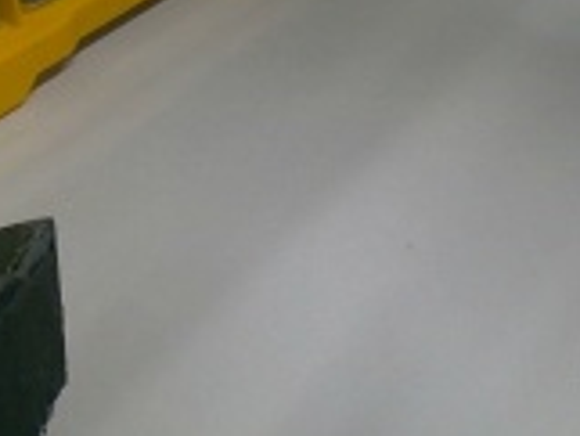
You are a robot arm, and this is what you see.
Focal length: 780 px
### I'm trying to tell which is farther from the camera, point <135, 19> or point <95, 372>.
Point <135, 19> is deeper.

### For this image, determine the depth of point <1, 419>.
About 0.079m.

### Let me know the depth of point <506, 290>.
I'd say 0.257m.

### What distance is point <498, 315> from the camera at?
About 0.250m from the camera.

### Along the viewing direction, how far away is point <549, 181>?
The camera is 0.295m from point <549, 181>.

### Depth estimate for point <135, 59>, please.
Maybe 0.318m.

### How far is point <549, 181> from point <506, 290>?
Roughly 0.059m in a straight line.

